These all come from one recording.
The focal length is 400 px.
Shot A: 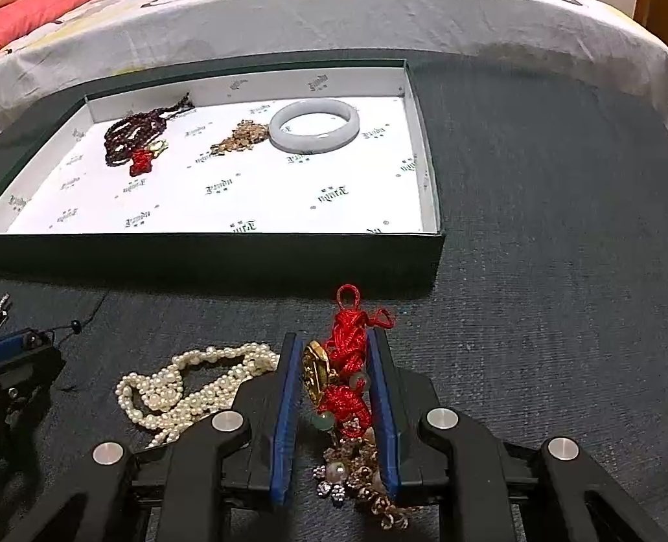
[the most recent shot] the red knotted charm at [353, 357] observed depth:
11 cm
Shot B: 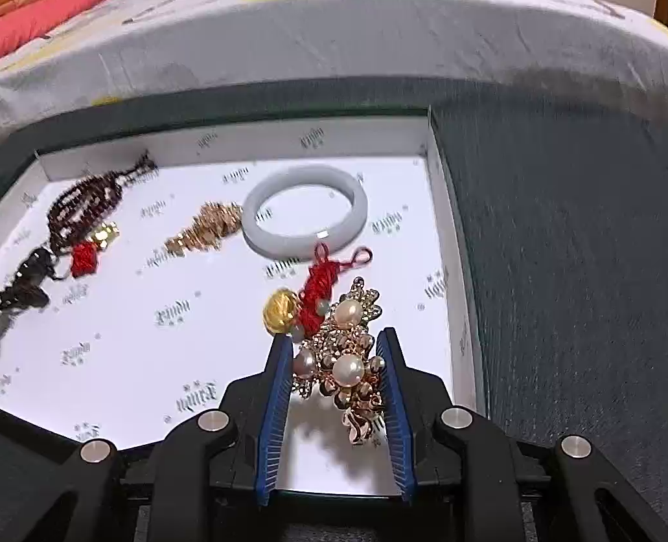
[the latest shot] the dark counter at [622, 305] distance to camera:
16 cm
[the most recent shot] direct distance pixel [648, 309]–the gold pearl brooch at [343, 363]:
17 cm
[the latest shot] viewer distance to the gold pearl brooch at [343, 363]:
11 cm
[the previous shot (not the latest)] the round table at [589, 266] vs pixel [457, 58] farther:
Pixel [457, 58]
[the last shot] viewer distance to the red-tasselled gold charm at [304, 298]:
17 cm
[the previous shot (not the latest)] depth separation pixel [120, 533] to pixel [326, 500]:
8 cm
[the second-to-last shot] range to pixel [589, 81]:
39 cm
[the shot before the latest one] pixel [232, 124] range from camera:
30 cm
